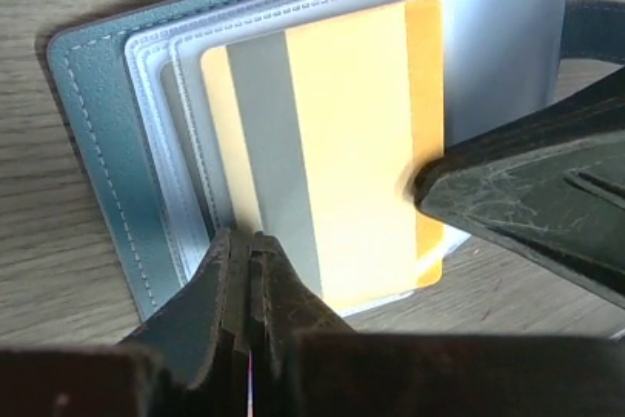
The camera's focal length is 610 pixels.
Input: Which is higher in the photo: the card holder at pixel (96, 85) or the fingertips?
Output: The card holder at pixel (96, 85).
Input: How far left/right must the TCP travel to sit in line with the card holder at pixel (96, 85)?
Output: Left 3.0 cm.
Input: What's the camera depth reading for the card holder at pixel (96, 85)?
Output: 12.3 cm.
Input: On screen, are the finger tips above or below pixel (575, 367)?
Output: Above.
